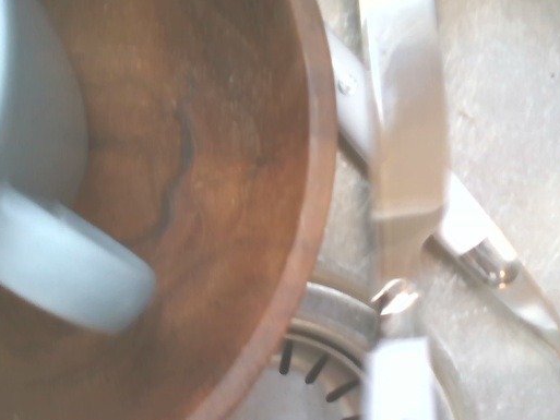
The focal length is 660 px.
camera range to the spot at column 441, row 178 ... 7.2 inches.
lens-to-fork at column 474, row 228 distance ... 7.1 inches.
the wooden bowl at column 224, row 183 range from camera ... 7.0 inches.
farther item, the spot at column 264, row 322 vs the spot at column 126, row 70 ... The spot at column 126, row 70.
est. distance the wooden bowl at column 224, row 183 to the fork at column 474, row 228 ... 2.7 inches.
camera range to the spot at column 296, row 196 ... 5.7 inches.
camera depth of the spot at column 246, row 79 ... 6.7 inches.
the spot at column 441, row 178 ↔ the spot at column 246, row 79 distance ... 2.4 inches.
